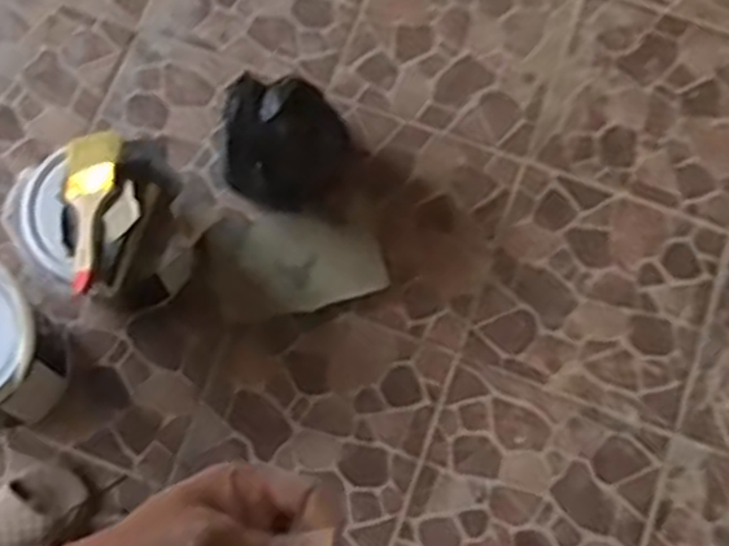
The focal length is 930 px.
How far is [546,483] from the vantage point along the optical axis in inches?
47.83

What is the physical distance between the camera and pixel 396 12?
1405mm

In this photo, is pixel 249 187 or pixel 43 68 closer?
pixel 249 187

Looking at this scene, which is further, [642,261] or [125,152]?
[642,261]

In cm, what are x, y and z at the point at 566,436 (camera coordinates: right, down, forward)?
(26.5, 21.6, 123.2)

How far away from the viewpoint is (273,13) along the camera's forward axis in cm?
139.5

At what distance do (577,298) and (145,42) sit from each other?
28.81 inches

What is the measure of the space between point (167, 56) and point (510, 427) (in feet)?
2.402

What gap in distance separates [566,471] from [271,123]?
58.8cm

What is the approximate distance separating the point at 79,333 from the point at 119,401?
0.106 meters

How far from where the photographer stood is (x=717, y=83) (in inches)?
54.44

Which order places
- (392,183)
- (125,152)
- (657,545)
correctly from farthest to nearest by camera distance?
(392,183) → (657,545) → (125,152)

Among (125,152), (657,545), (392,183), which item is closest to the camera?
(125,152)

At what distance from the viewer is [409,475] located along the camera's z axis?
121.0cm

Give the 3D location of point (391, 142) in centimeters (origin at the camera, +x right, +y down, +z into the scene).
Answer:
(3.8, -18.7, 133.5)

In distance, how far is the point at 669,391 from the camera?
1.256m

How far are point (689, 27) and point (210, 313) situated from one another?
2.689ft

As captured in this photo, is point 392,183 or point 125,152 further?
point 392,183

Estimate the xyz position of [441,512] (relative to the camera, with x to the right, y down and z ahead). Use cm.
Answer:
(9.9, 31.0, 119.6)

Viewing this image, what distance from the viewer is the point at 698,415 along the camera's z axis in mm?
1245

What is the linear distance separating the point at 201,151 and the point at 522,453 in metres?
0.616

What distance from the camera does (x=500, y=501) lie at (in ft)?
3.958

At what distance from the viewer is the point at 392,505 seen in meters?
1.199
